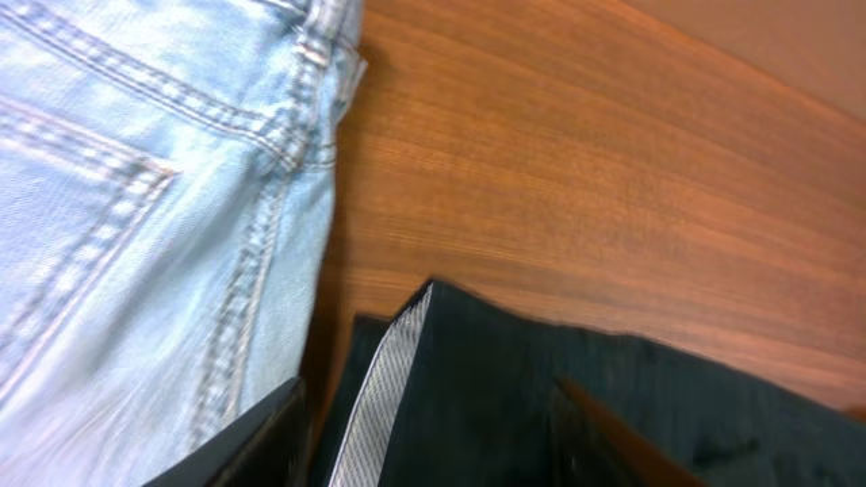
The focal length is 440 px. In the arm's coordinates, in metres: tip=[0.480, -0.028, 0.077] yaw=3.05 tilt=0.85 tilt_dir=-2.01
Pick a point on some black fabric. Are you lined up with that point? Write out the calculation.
Black fabric: pixel (747, 434)
Where the gripper would land if lowered straight down: (357, 397)
Gap right in the picture ≈ 0.191 m
Gap up in the picture ≈ -0.018 m
Picture right, in the arm's axes = (cos(yaw), sin(yaw)) = (cos(3.05), sin(3.05)) = (-0.996, 0.091)
Picture up, in the arm's axes = (-sin(yaw), cos(yaw)) = (-0.091, -0.996)
Move = gap right × picture right + gap up × picture up = 0.191 × (-0.996, 0.091) + (-0.018) × (-0.091, -0.996) = (-0.189, 0.035) m
New position = tip + move = (0.480, -0.028) + (-0.189, 0.035) = (0.291, 0.007) m
Distance to move = √((-0.189)² + 0.035²) = 0.192 m
Lined up (within 0.02 m)? 0.192 ≥ 0.02, so no
